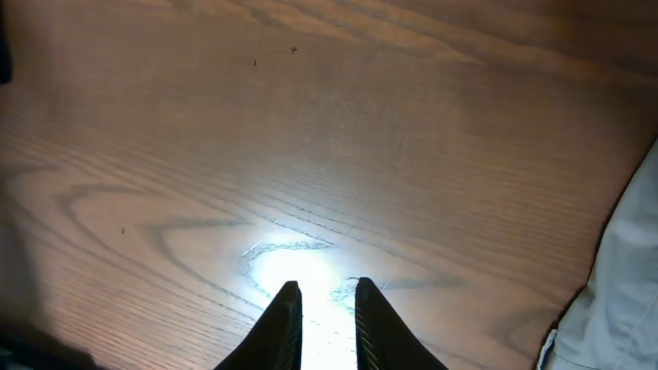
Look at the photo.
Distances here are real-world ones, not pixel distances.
Input: Now find how far the spot at pixel x=297, y=184 is from the spot at pixel x=509, y=352. A rough figure will do. Reply in plain English.
Output: The distance of the spot at pixel x=509, y=352 from the spot at pixel x=297, y=184 is about 23 cm.
Input: Estimate the distance from the camera to the spot at pixel x=509, y=352. A rough figure will do. Reply in plain English.
Output: In this image, the depth of the spot at pixel x=509, y=352 is roughly 28 cm.
Input: Looking at this photo, what's the depth of the spot at pixel x=578, y=80? A rough figure will do. Reply in plain English.
Output: The estimated depth of the spot at pixel x=578, y=80 from the camera is 26 cm.
Input: Kindly provide the distance between the spot at pixel x=107, y=73 and the spot at pixel x=488, y=223. A rough figure will do. Reply in plain English.
Output: Measured in 3D, the distance from the spot at pixel x=107, y=73 to the spot at pixel x=488, y=223 is 39 cm.
Input: The spot at pixel x=107, y=73 and the spot at pixel x=488, y=223: which one is nearer to the camera? Reply in plain English.
Output: Comparing the spot at pixel x=107, y=73 and the spot at pixel x=488, y=223, the smaller distance from the camera belongs to the spot at pixel x=488, y=223.
Input: What's the distance to the spot at pixel x=416, y=160 from the camera position? A rough figure will do. Reply in plain English.
Output: From the lens, the spot at pixel x=416, y=160 is about 28 cm away.
Input: Report the depth value at the spot at pixel x=521, y=235. A rough figure will do. Reply in plain English.
Output: Relative to the camera, the spot at pixel x=521, y=235 sits at a depth of 27 cm.
